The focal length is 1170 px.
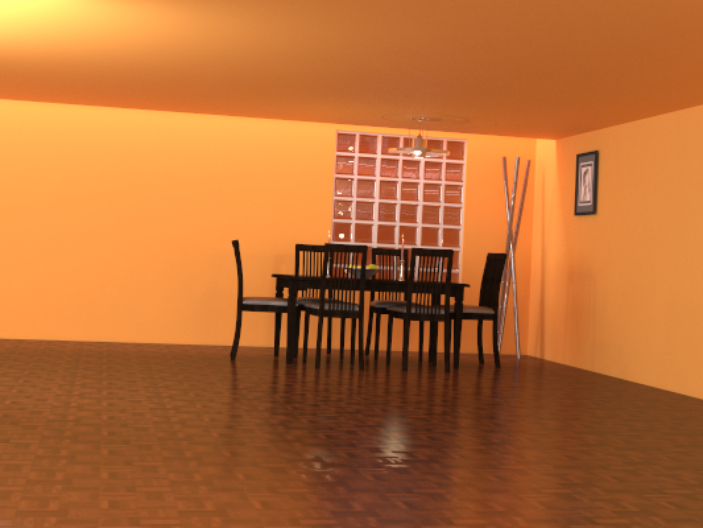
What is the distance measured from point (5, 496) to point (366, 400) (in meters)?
2.82

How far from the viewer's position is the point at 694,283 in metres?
6.87

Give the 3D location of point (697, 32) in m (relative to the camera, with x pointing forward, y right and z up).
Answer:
(4.81, 1.44, 0.96)

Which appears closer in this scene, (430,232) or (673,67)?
(673,67)

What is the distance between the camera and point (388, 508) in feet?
11.0

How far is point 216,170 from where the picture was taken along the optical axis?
8.98m

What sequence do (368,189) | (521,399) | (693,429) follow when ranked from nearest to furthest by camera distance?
(693,429) → (521,399) → (368,189)

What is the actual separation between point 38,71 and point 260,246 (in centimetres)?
268

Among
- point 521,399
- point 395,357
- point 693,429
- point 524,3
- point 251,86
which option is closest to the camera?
point 524,3

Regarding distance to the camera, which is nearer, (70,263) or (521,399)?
(521,399)

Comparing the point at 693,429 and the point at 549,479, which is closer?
the point at 549,479

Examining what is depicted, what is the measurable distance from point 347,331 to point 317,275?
30.0 inches

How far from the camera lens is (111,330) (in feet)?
29.0

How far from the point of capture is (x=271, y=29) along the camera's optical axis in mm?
5211

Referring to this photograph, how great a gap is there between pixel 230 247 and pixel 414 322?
1.59m

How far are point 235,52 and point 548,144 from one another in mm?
4039

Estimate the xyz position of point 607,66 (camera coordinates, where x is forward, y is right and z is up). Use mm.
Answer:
(5723, 1265, 974)

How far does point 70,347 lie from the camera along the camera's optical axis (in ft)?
26.8

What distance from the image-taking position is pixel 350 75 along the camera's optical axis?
21.1 feet

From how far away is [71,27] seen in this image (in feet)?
17.7

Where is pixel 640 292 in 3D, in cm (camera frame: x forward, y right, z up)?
(756, 187, -18)

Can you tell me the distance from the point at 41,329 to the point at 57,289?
312 mm

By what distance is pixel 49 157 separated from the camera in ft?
28.6
